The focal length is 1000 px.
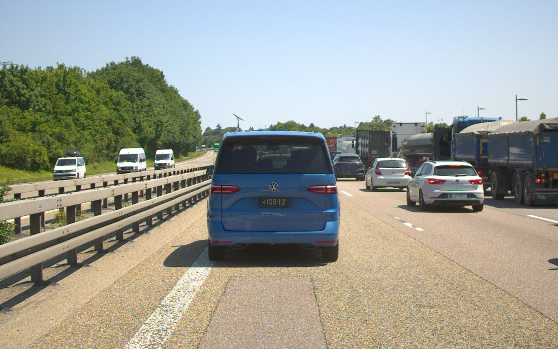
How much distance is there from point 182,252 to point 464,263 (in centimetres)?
441

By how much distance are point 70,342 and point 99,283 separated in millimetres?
3813

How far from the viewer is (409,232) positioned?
19890mm

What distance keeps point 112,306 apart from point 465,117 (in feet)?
120

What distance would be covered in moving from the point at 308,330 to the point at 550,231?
508 inches

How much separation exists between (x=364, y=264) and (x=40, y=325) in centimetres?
605

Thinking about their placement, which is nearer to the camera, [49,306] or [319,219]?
[49,306]

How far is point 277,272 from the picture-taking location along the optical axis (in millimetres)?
13041

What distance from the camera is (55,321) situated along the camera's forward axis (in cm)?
910

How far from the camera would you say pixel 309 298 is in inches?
422

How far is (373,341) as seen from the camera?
8.28 m

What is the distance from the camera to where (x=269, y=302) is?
10.4 m

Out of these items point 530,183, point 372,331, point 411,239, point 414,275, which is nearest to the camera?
point 372,331

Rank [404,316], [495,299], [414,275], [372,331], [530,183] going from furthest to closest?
[530,183]
[414,275]
[495,299]
[404,316]
[372,331]

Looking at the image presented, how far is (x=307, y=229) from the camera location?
1341 cm

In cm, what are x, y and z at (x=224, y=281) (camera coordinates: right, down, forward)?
(-64, 134, 1212)

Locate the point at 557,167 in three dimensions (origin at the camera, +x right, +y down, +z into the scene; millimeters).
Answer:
(8471, -108, 30120)

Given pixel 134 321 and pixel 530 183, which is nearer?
pixel 134 321

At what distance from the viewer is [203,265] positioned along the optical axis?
13894 millimetres

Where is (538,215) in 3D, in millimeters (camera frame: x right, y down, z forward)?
(6764, 1148, 25785)

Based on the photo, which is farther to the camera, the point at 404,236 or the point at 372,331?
the point at 404,236

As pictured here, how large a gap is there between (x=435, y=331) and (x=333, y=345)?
112 centimetres

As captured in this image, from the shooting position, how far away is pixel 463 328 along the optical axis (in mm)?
8922
